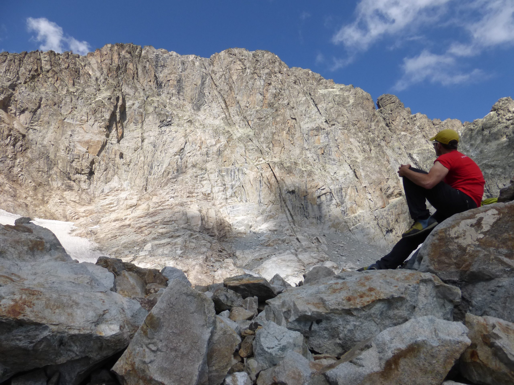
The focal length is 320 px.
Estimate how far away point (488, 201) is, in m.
4.410
